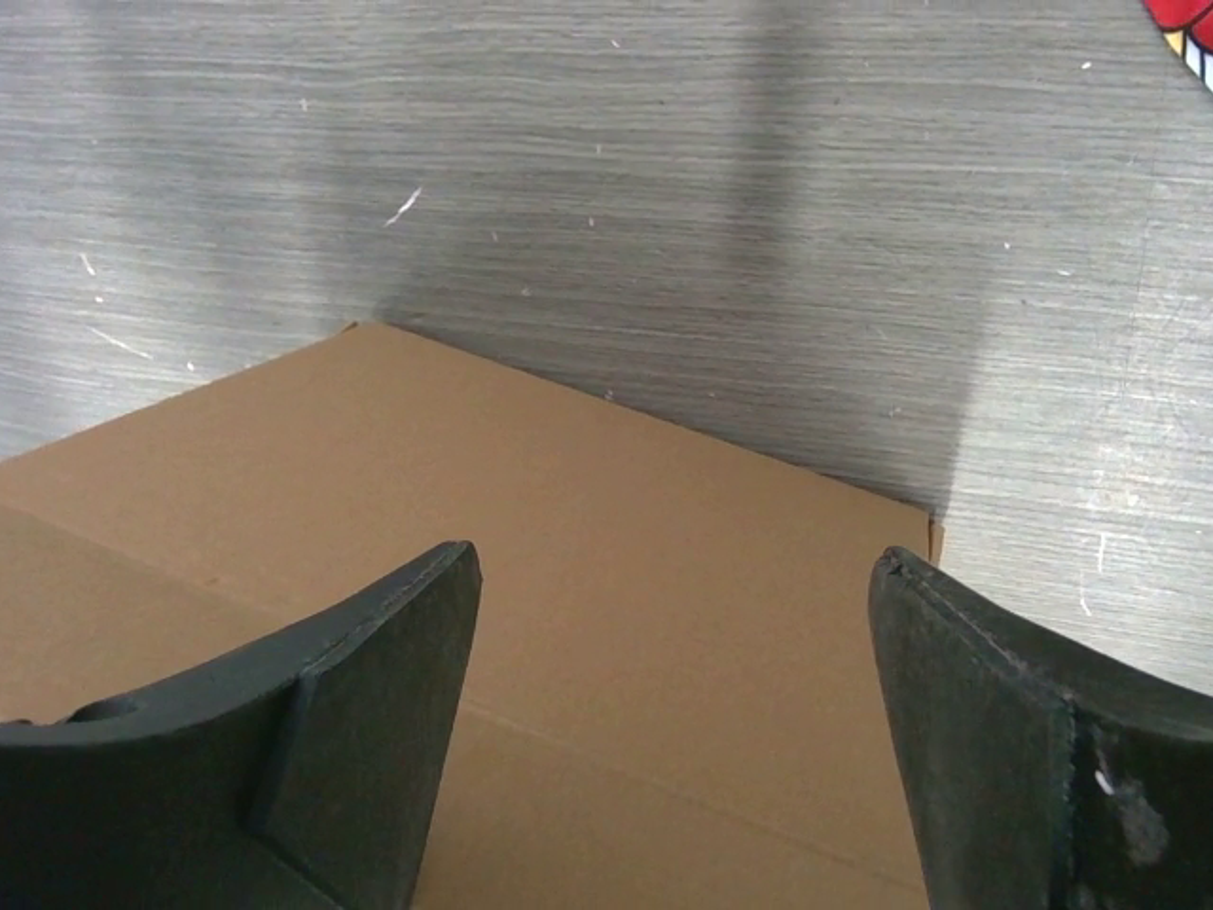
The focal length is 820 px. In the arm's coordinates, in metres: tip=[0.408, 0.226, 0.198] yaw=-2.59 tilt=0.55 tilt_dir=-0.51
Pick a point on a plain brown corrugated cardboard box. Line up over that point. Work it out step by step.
Plain brown corrugated cardboard box: pixel (673, 778)
Going straight down, the gripper lands at: (813, 331)
Error right in the image: about 0.000 m
Error up in the image: about -0.054 m
Image right, in the arm's axes = (cos(yaw), sin(yaw)) = (cos(-2.59), sin(-2.59)) = (-0.852, -0.524)
Image up, in the arm's axes = (-sin(yaw), cos(yaw)) = (0.524, -0.852)
Move = error right * image right + error up * image up = 0.000 * (-0.852, -0.524) + (-0.054) * (0.524, -0.852) = (-0.028, 0.046) m
Goal = tip + move = (0.408, 0.226) + (-0.028, 0.046) = (0.380, 0.272) m
Length of the move = sqrt((-0.028)^2 + 0.046^2) = 0.054 m
Already lined up (within 0.02 m)? 0.054 >= 0.02, so no
